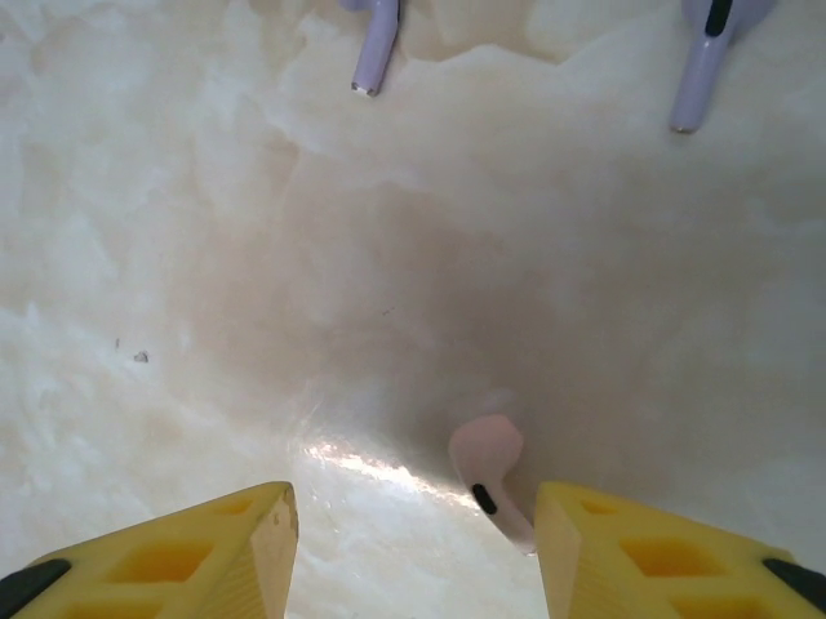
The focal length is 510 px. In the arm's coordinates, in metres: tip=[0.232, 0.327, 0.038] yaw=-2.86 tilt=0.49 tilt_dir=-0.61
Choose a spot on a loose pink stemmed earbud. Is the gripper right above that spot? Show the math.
Loose pink stemmed earbud: pixel (488, 454)
Where the gripper would land: (451, 457)
Error right in the picture ≈ 0.009 m
Error up in the picture ≈ 0.002 m
Picture right, in the arm's axes = (cos(yaw), sin(yaw)) = (cos(-2.86), sin(-2.86)) = (-0.961, -0.278)
Picture up, in the arm's axes = (-sin(yaw), cos(yaw)) = (0.278, -0.961)
Move = error right × picture right + error up × picture up = 0.009 × (-0.961, -0.278) + 0.002 × (0.278, -0.961) = (-0.008, -0.004) m
New position = tip + move = (0.232, 0.327) + (-0.008, -0.004) = (0.224, 0.323) m
Distance to move = √((-0.008)² + (-0.004)²) = 0.009 m
Lined up (within 0.02 m)? 0.009 < 0.02, so yes
